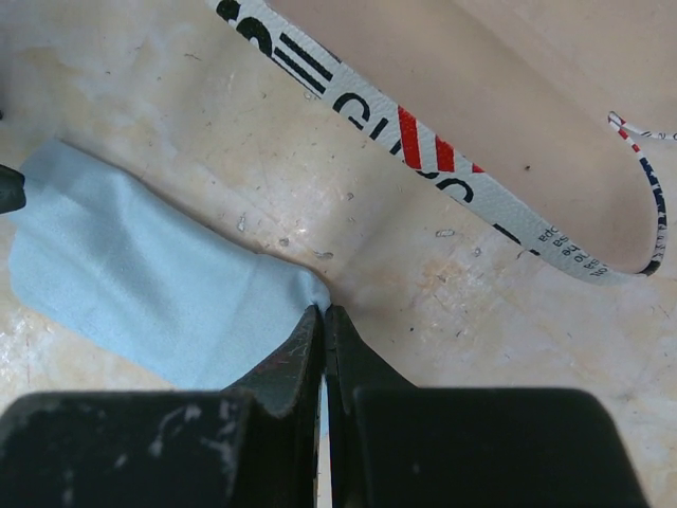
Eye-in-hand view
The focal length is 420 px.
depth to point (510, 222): 9 centimetres
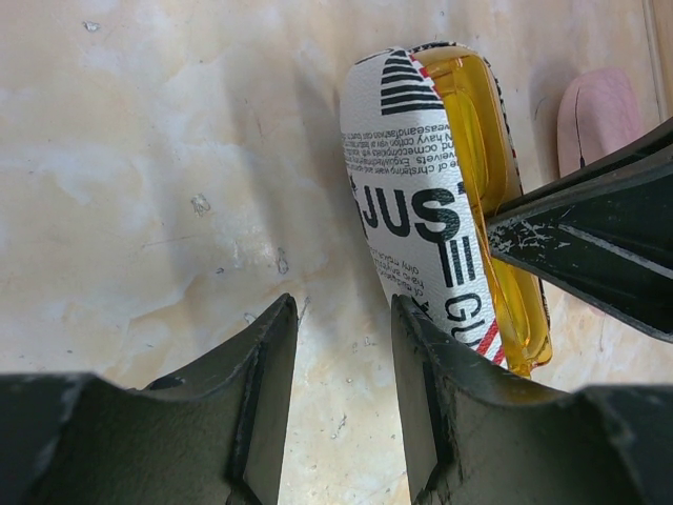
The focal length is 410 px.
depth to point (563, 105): 23 centimetres
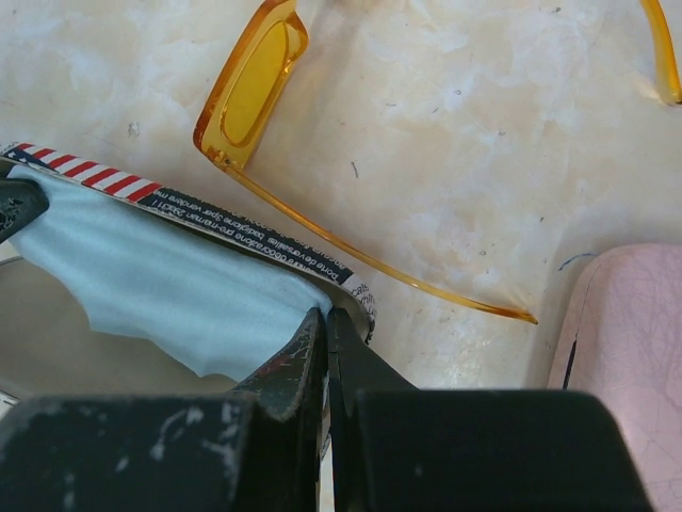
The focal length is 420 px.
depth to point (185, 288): 15 centimetres
